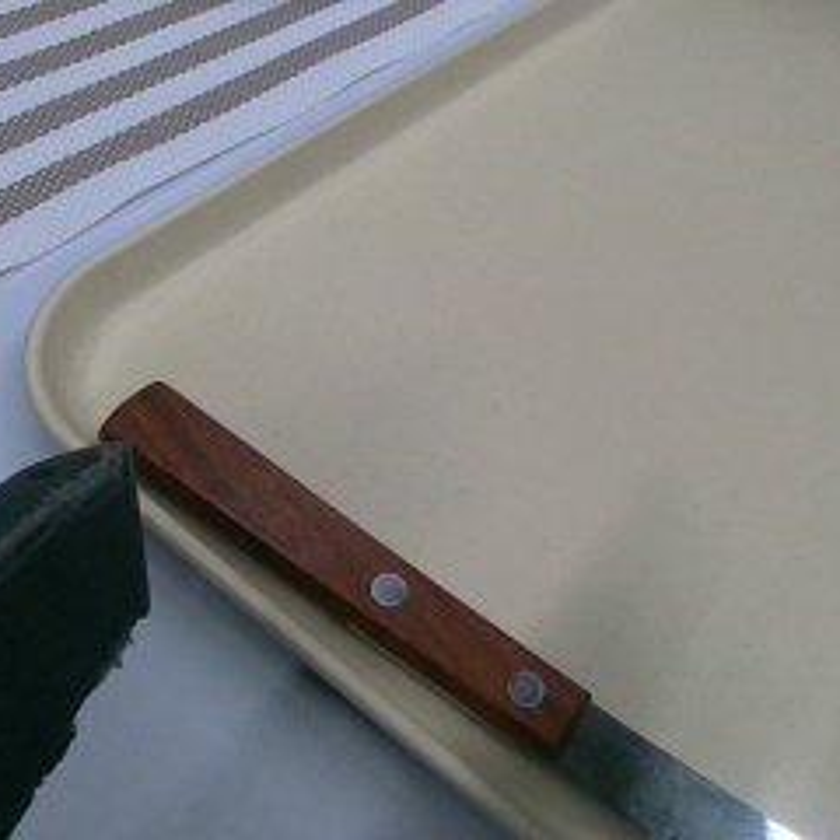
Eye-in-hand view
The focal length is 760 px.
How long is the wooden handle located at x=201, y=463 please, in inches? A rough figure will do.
4
